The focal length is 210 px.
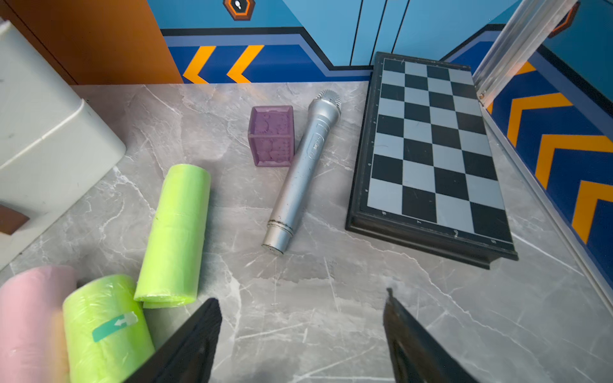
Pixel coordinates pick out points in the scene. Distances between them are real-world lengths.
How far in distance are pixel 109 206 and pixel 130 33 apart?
0.278 meters

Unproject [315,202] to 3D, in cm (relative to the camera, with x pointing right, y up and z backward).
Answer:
(1.9, -1.8, -27.3)

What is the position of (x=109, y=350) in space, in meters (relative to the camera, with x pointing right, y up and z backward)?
(-0.142, -0.113, -0.160)

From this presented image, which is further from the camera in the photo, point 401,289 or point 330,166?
point 330,166

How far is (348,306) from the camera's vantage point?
0.215m

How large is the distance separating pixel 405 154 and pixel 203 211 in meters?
0.247

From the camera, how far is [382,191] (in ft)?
0.783

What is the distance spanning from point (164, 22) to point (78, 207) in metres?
0.287

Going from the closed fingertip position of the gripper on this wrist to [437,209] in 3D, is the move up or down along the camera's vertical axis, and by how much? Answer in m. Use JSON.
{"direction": "up", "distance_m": 0.029}

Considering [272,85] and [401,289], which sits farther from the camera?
[272,85]

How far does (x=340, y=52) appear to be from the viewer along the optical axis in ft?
1.268

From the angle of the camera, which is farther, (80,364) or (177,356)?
(80,364)

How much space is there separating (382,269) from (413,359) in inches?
6.76

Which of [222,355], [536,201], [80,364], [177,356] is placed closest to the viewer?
[177,356]

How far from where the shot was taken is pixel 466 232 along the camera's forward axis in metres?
0.215

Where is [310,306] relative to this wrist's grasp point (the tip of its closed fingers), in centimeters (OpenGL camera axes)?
(0.9, -6.0, -11.9)

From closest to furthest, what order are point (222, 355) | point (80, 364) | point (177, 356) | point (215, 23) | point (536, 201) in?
1. point (177, 356)
2. point (80, 364)
3. point (222, 355)
4. point (536, 201)
5. point (215, 23)

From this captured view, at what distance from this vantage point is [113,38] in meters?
0.361

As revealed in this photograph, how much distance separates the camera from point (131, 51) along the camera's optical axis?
0.376 metres

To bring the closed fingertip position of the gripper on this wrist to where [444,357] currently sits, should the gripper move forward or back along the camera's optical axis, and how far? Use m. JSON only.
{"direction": "back", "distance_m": 0.033}

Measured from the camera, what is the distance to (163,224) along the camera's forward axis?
20.8cm

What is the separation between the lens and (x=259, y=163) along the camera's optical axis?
0.297 metres

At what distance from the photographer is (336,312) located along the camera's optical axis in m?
0.212

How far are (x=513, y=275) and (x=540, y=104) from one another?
11.09 inches

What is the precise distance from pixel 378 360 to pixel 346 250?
0.312 ft

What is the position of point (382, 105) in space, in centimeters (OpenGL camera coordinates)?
(12.0, 11.2, -31.3)

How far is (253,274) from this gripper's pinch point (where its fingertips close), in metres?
0.148
